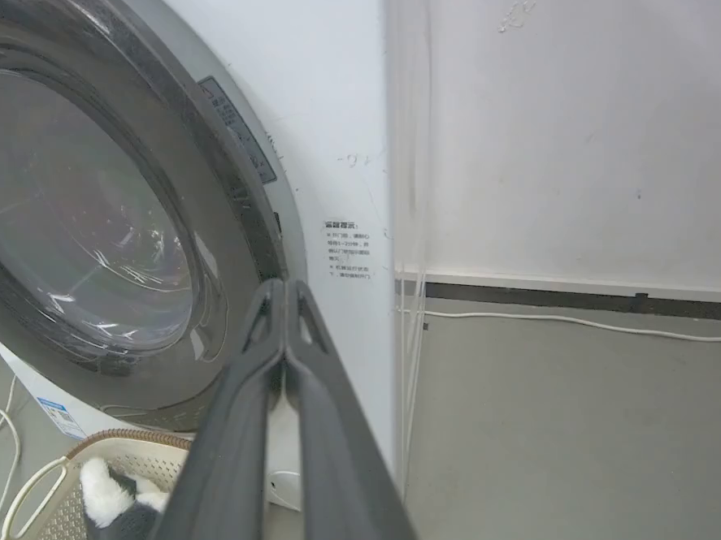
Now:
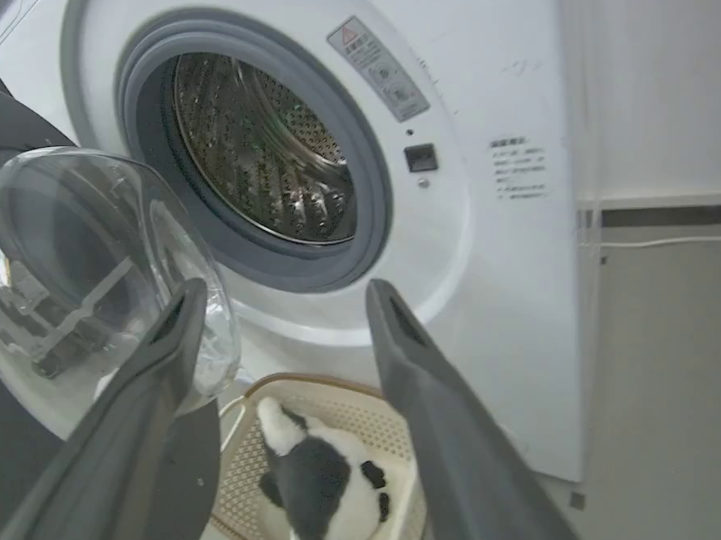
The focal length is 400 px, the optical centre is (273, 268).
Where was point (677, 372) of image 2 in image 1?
[476, 431]
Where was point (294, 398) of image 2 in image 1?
[125, 458]
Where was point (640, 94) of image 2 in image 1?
[459, 193]
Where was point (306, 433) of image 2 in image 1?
[134, 499]
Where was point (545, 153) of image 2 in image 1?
[370, 239]
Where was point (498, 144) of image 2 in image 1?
[331, 225]
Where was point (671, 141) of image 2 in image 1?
[479, 234]
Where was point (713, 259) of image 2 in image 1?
[505, 333]
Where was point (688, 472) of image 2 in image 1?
[483, 524]
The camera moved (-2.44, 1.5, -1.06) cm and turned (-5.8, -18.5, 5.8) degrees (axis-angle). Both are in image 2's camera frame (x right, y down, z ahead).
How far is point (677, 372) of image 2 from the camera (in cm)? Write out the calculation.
Same point in image 1: (476, 431)
Lens distortion: too large to triangulate
Estimated depth ≈ 52.8 cm
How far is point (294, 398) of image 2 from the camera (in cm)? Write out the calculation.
Same point in image 1: (125, 458)
Lens distortion: small
Corrected for the turn = (125, 458) rotated by (5.8, 18.5, -5.8) degrees = (279, 408)
Shift in x = 279 − 294 = -15 px
Pixels from centre = 279 − 273 = 6 px
Depth = (focal length × move right − pixels from centre × move ahead) / shift = (400 × (-2.44) − 6 × (-1.06)) / (-15) = (-976 − (-6.36)) / (-15) = -969.64 / (-15) = 64.6 cm
